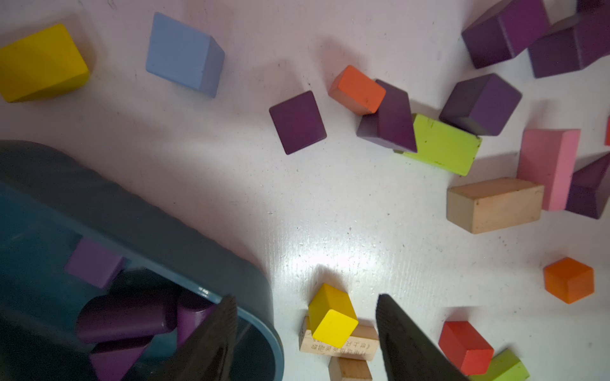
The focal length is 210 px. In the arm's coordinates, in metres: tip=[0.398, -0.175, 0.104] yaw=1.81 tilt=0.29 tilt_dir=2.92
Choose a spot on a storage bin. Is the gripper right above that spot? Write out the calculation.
Storage bin: at (165, 224)
Where the gripper would land: (292, 227)
Offset right in the image: about -0.088 m
Offset up in the image: about 0.014 m
Image right, in the arm's axes = (cos(yaw), sin(yaw)) = (cos(1.81), sin(1.81)) = (-0.237, 0.972)
Image up, in the arm's axes = (-sin(yaw), cos(yaw)) = (-0.972, -0.237)
Move = offset right * image right + offset up * image up = -0.088 * (-0.237, 0.972) + 0.014 * (-0.972, -0.237) = (0.007, -0.089) m
Target = tip + move = (0.398, -0.175) + (0.007, -0.089) = (0.405, -0.264) m
Length of the move = sqrt(0.007^2 + (-0.089)^2) = 0.089 m
Lined up (within 0.02 m)? 0.089 >= 0.02, so no
